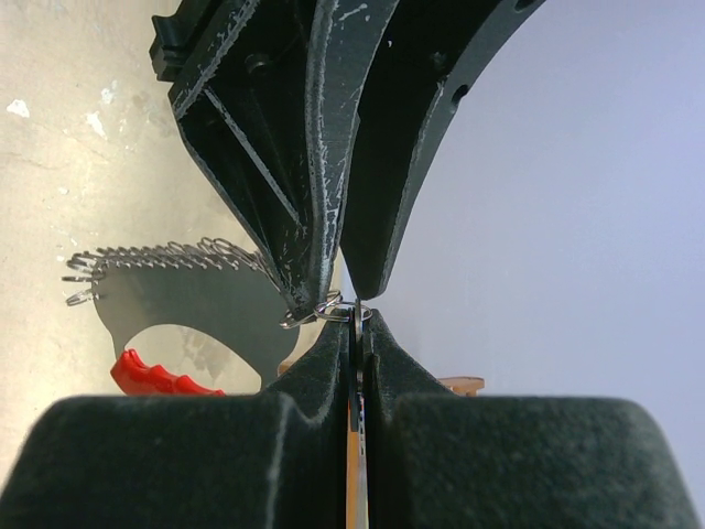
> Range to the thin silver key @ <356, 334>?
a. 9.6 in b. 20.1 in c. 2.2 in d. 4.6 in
d.
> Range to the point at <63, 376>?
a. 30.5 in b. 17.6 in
b.
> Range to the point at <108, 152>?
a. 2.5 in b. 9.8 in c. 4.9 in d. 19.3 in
d.
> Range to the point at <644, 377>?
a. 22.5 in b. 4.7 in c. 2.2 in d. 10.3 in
a.
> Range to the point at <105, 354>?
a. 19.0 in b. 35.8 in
a.
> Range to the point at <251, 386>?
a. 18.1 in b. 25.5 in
b.
